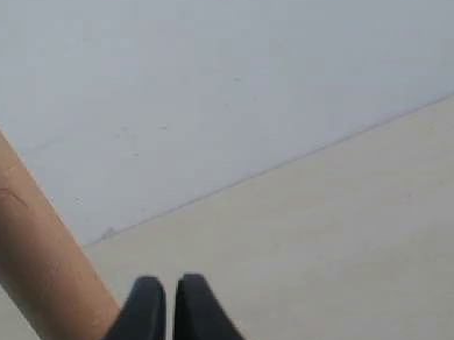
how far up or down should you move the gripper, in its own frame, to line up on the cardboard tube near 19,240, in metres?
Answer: Down by 0.076 metres.
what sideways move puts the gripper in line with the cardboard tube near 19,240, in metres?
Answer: Left by 0.081 metres.
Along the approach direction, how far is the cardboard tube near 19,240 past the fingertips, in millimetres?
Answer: 176 millimetres.
